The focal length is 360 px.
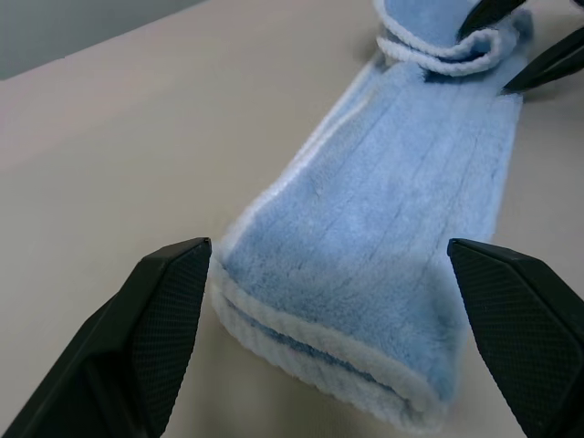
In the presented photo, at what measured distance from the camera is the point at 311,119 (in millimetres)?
217

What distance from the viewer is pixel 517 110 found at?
0.205 meters

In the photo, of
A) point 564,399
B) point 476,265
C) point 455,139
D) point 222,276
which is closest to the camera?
point 564,399

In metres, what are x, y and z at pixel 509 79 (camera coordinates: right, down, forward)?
(0.137, -0.089, 0.224)

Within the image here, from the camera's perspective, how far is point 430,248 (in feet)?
0.445

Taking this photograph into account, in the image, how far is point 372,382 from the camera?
105 millimetres

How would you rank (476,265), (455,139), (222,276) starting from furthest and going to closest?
1. (455,139)
2. (222,276)
3. (476,265)

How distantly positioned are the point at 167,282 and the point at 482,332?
0.240 ft

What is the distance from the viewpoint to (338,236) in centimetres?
14.0

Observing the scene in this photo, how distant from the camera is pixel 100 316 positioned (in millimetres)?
63

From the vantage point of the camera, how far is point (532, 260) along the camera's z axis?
0.077m

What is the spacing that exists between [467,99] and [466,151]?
0.173 feet

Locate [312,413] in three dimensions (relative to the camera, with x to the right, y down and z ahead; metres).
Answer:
(0.006, 0.059, 0.108)

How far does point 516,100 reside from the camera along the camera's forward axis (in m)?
0.210

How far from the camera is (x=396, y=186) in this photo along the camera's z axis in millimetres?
162

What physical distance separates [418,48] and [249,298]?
0.635 ft

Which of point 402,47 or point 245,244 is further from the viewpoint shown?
point 402,47

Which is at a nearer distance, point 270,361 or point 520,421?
point 520,421

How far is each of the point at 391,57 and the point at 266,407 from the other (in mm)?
216

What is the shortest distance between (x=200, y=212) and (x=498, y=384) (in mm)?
135

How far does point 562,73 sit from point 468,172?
9.6cm

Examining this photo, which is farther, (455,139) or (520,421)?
(455,139)

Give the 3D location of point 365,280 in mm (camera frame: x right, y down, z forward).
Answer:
(25, 21, 124)
